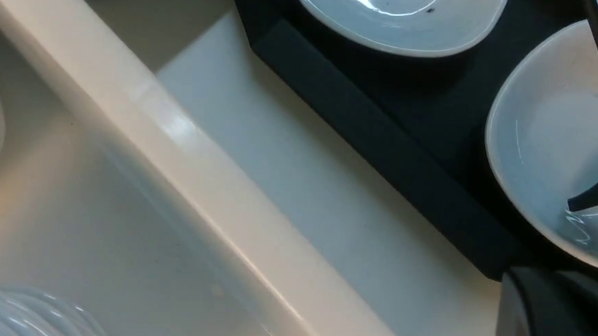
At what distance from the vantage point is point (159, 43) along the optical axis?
0.345 m

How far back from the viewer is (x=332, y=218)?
33.8 cm

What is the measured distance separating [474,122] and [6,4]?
246 millimetres

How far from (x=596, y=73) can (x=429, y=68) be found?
9.6 centimetres

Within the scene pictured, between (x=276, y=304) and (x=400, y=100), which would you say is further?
(x=400, y=100)

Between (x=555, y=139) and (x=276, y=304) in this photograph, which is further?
(x=555, y=139)

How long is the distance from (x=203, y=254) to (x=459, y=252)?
13.9cm

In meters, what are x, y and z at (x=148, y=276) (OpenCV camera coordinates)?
(-0.077, 0.055, 0.321)

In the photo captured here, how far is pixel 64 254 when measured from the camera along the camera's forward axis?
320mm

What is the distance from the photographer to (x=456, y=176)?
1.123ft

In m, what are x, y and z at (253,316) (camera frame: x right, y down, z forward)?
(-0.023, 0.076, 0.321)

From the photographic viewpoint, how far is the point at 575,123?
13.82 inches

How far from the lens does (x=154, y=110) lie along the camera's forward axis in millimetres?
197

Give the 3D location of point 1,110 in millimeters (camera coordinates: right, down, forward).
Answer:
(-140, -27, 296)

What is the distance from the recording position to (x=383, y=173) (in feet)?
1.053

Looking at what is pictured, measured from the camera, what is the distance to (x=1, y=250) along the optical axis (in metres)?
0.318

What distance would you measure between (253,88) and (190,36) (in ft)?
0.151

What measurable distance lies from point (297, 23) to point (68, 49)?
17.2cm

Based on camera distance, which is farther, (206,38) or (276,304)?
(206,38)

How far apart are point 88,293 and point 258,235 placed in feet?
0.528

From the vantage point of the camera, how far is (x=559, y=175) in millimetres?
346
